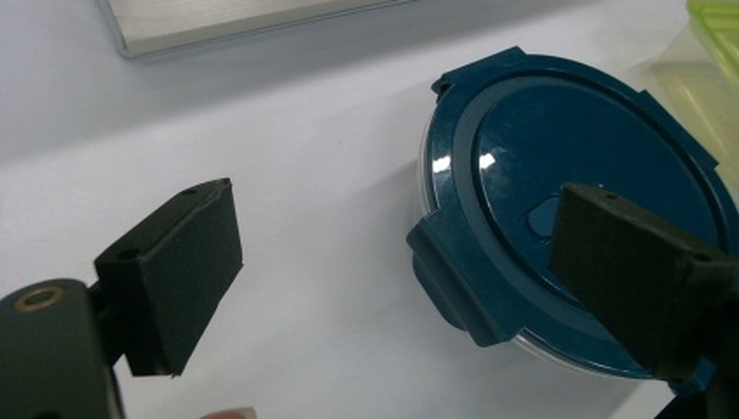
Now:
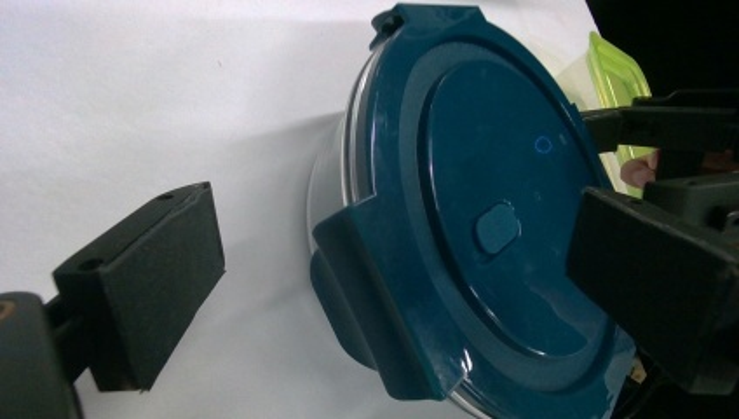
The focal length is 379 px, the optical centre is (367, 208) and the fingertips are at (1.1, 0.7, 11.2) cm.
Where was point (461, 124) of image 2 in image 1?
[508, 143]
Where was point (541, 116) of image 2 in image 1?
[597, 115]
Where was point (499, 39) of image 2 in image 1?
[540, 64]
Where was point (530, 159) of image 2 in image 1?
[584, 156]
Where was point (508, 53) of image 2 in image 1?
[557, 72]
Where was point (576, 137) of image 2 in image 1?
[649, 120]
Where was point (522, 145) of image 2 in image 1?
[573, 146]
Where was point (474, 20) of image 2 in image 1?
[514, 58]
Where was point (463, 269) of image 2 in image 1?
[518, 250]
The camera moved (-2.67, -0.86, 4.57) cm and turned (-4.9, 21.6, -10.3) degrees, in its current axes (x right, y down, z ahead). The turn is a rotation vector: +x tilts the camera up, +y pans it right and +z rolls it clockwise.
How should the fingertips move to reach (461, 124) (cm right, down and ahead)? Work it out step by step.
Same point in image 1: (508, 143)
Lens distortion: small
With the camera's turn undone = (508, 143) rotated by (4.9, -21.6, 10.3) degrees = (372, 127)
Parallax in x = 372 - 461 = -89 px
Pixels from centre = 372 - 367 = 5 px
Depth = (focal length * move right - pixels from centre * move ahead) / parallax = (379 * (-2.67) - 5 * 4.57) / (-89) = (-1011.93 - 22.85) / (-89) = -1034.78 / (-89) = 11.6 cm
Right of the camera = (x - centre x) * depth / focal length = (461 - 367) * 11.6 / 379 = 2.9 cm
Down from the camera = (y - centre y) * depth / focal length = (124 - 208) * 11.6 / 379 = -2.6 cm
From the fingertips = (right, down, depth) - fingertips = (2.9, -2.6, 11.6) - (1.1, 0.7, 11.2) = (1.8, -3.3, 0.4) cm
Is that point where the fingertips would close? no
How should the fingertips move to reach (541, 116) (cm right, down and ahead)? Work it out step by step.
Same point in image 1: (597, 115)
Lens distortion: small
With the camera's turn undone = (597, 115) rotated by (4.9, -21.6, 10.3) degrees = (448, 121)
Parallax in x = 448 - 541 = -93 px
Pixels from centre = 448 - 367 = 81 px
Depth = (focal length * move right - pixels from centre * move ahead) / parallax = (379 * (-2.67) - 81 * 4.57) / (-93) = (-1011.93 - 370.17) / (-93) = -1382.1 / (-93) = 14.9 cm
Right of the camera = (x - centre x) * depth / focal length = (541 - 367) * 14.9 / 379 = 6.8 cm
Down from the camera = (y - centre y) * depth / focal length = (116 - 208) * 14.9 / 379 = -3.6 cm
From the fingertips = (right, down, depth) - fingertips = (6.8, -3.6, 14.9) - (1.1, 0.7, 11.2) = (5.7, -4.3, 3.7) cm
Is that point where the fingertips would close? no
